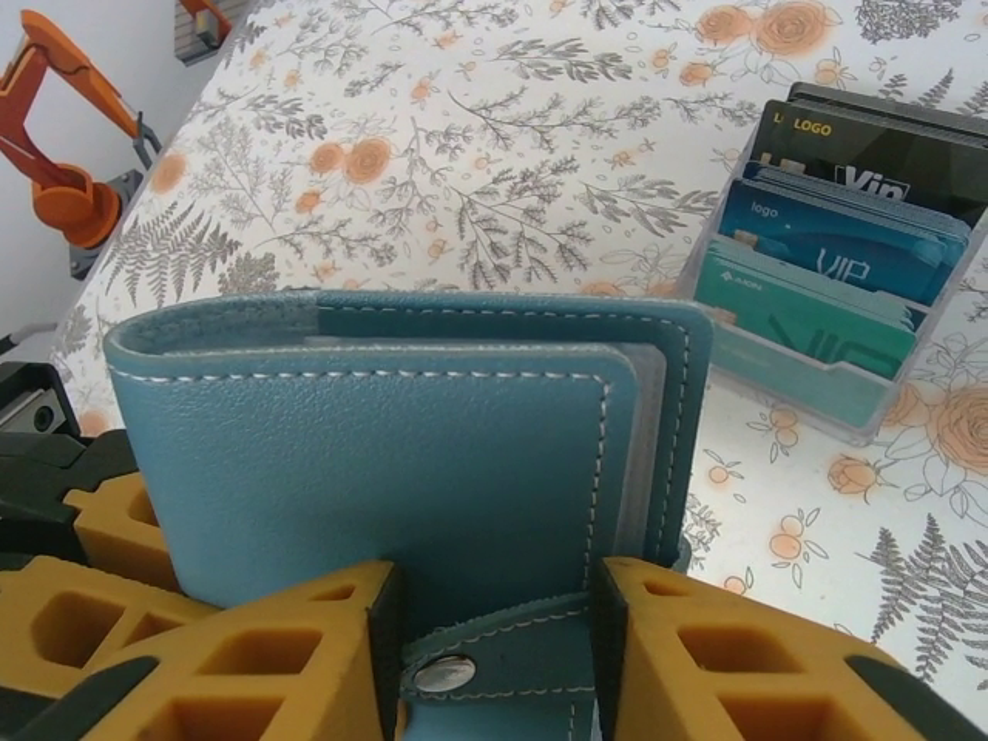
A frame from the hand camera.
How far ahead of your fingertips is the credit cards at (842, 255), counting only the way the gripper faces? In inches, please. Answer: Along the gripper's pointing direction, the credit cards at (842, 255) lies ahead of the fingertips by 7.4 in.
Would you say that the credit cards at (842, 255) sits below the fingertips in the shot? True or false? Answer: False.
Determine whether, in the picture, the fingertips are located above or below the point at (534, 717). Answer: In the picture, the fingertips are above the point at (534, 717).
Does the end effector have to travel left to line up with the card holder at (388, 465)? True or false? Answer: true
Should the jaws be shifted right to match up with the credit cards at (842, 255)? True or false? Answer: true
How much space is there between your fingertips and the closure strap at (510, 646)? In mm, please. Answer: The distance from the fingertips to the closure strap at (510, 646) is 9 mm.
